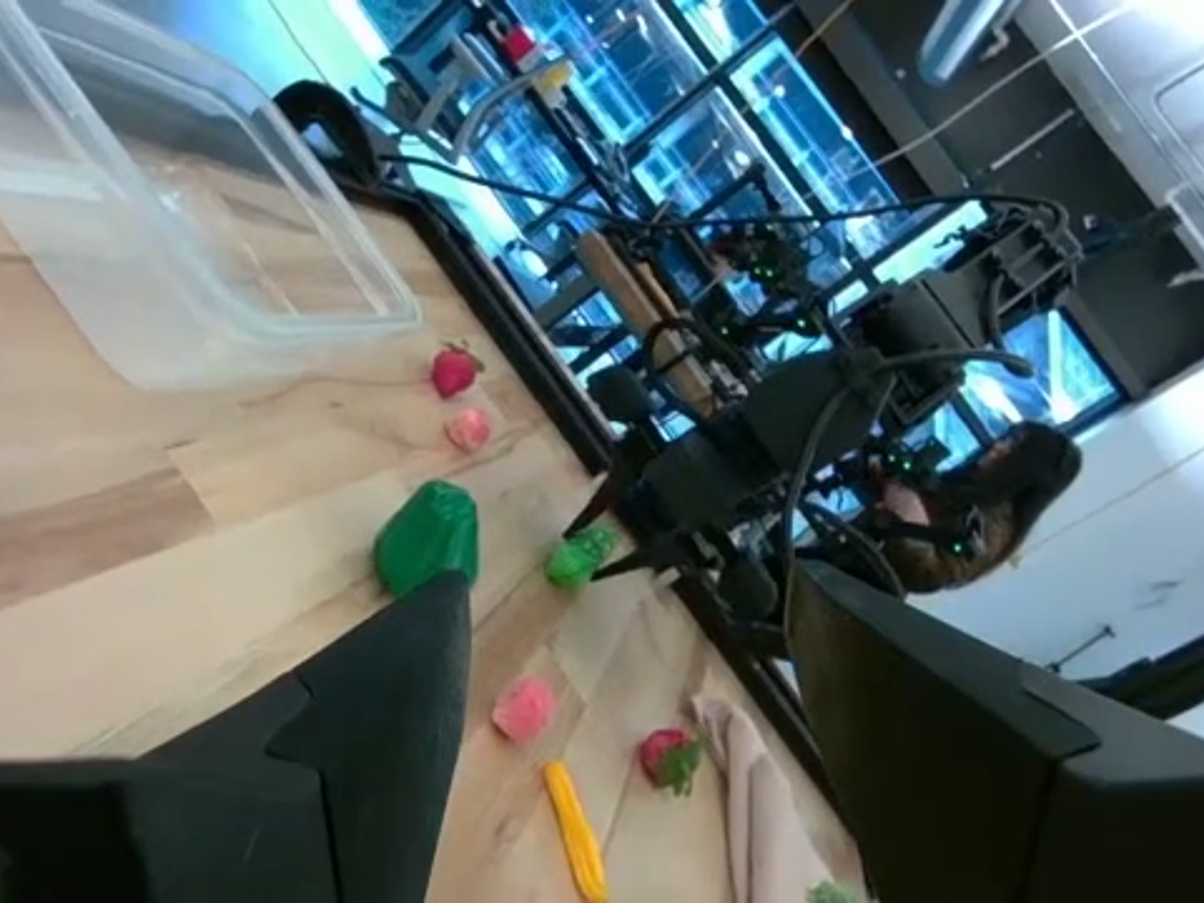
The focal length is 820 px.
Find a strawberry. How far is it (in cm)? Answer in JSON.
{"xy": [668, 753], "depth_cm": 48.3}
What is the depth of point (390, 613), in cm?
9.0
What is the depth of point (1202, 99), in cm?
335.7
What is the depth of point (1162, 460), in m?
3.898
